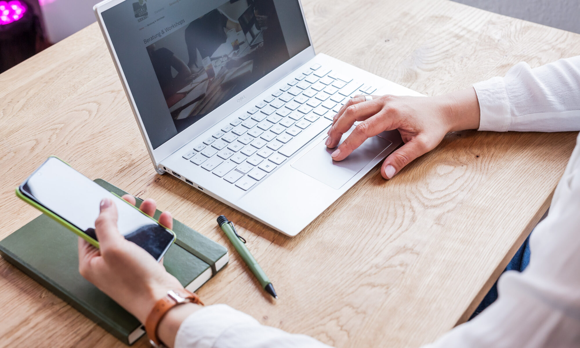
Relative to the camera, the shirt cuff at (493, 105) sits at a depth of 35.9 in.
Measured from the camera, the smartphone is 29.2 in away.
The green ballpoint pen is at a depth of 30.6 in.
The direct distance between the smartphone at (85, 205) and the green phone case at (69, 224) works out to 1.3 in.
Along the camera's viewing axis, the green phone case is 28.2 in out.
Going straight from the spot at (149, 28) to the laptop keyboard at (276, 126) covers 8.1 in.
